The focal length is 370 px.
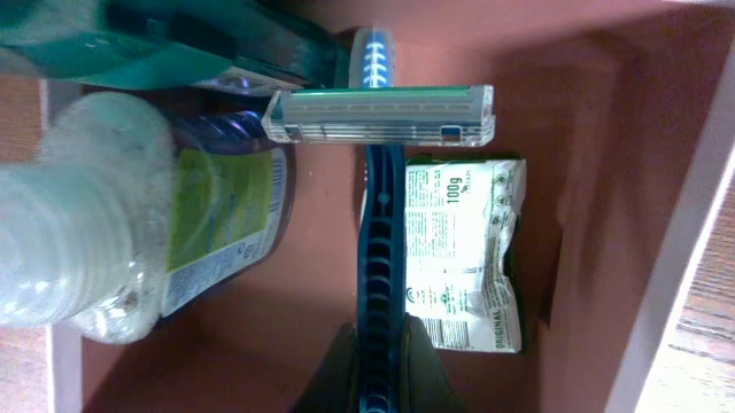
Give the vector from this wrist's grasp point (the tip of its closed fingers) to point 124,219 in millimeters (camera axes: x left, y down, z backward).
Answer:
(67, -31, -8)

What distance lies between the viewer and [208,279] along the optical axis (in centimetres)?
14.4

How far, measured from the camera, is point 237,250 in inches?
6.23

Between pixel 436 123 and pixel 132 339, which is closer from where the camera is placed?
pixel 436 123

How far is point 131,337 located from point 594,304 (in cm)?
15.9

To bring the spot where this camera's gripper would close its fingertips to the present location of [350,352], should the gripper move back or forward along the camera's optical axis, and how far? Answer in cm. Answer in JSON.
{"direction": "back", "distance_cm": 1.9}

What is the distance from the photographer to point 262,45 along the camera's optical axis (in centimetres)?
11.3

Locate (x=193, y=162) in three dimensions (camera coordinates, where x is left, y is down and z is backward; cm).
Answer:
(5.6, -1.4, -12.1)

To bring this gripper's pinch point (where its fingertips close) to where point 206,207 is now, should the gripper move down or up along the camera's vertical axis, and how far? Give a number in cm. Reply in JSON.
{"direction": "up", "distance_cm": 3.4}

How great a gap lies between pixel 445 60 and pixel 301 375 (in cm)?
19.0

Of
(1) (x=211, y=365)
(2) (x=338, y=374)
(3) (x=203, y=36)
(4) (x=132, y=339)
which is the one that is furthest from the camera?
(1) (x=211, y=365)

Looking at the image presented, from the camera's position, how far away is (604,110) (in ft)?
0.538

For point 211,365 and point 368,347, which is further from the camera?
point 211,365

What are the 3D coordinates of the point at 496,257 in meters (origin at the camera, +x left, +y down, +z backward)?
(-0.056, 0.022, -0.158)

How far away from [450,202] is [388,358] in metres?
0.084

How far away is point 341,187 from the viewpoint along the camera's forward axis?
198 millimetres

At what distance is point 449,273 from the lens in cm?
15.8

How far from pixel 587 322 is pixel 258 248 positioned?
141mm

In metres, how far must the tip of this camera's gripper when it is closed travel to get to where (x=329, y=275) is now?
0.115

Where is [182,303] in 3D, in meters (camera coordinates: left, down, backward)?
(0.066, 0.036, -0.134)

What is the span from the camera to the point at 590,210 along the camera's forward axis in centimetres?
16.1

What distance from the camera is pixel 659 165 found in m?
0.104

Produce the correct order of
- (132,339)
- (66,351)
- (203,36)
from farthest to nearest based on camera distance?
(66,351) > (132,339) > (203,36)

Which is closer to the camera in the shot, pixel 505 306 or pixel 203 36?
pixel 203 36

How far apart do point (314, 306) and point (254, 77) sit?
138 millimetres

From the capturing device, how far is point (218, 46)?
0.308 feet

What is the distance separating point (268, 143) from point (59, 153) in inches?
3.05
